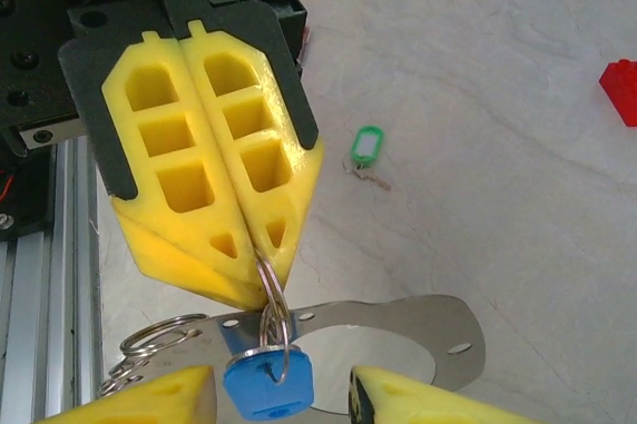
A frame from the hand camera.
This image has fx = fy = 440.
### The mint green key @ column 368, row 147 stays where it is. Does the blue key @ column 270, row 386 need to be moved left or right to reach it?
right

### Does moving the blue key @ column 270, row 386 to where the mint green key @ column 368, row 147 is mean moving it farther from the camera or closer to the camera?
farther

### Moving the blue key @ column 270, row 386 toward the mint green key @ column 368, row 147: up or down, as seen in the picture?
up

